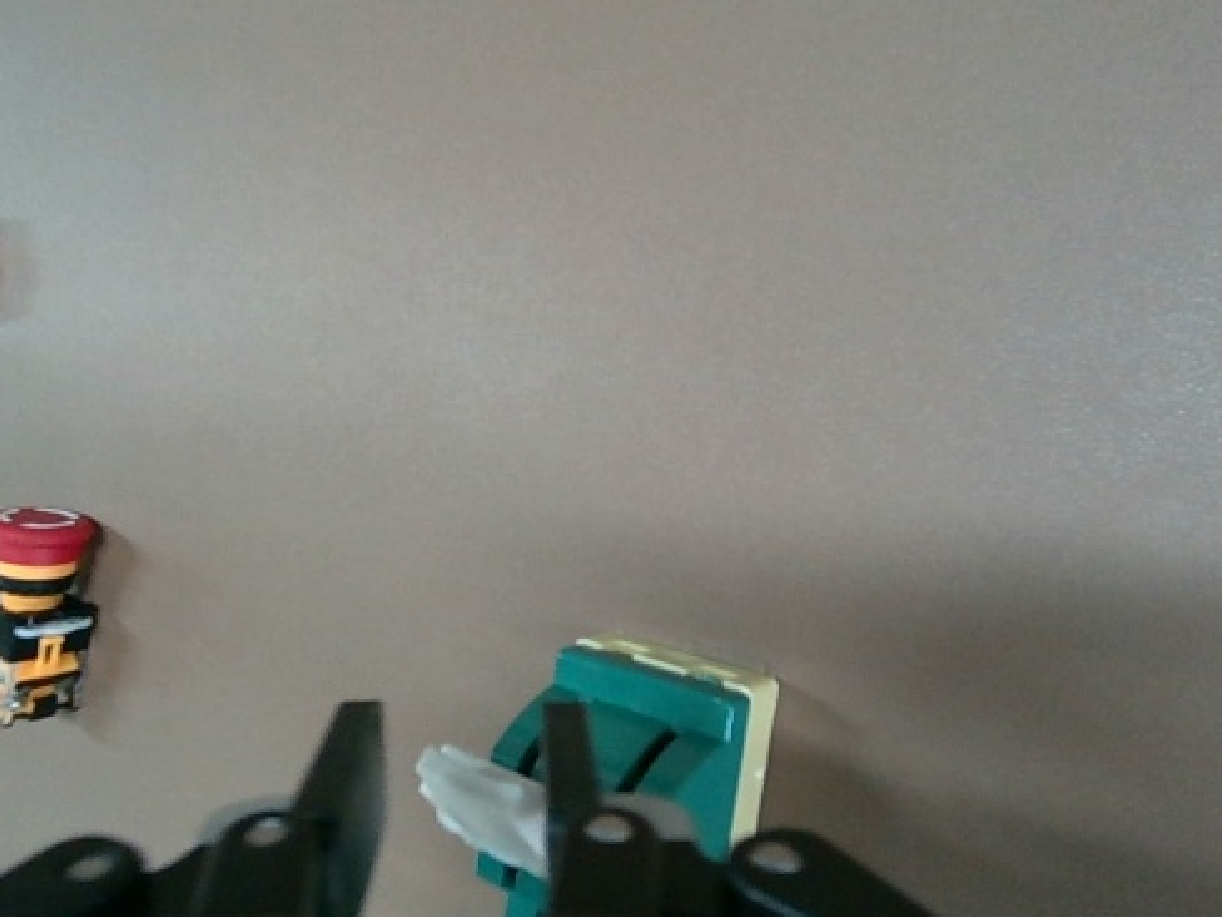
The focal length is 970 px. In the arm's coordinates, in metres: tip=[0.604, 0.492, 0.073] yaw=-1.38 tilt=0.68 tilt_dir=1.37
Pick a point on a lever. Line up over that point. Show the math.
Lever: pixel (469, 805)
Going straight down, the gripper lands at: (528, 756)
Error right in the image ≈ -0.007 m
Error up in the image ≈ -0.008 m
Image right, in the arm's axes = (cos(yaw), sin(yaw)) = (cos(-1.38), sin(-1.38)) = (0.190, -0.982)
Image up, in the arm's axes = (-sin(yaw), cos(yaw)) = (0.982, 0.190)
Move = error right · image right + error up · image up = -0.007 · (0.190, -0.982) + (-0.008) · (0.982, 0.190) = (-0.009, 0.005) m
Target = tip + move = (0.604, 0.492) + (-0.009, 0.005) = (0.595, 0.497) m
Distance to move = √((-0.009)² + 0.005²) = 0.010 m
Lined up already (within 0.02 m)? 0.010 < 0.02, so yes
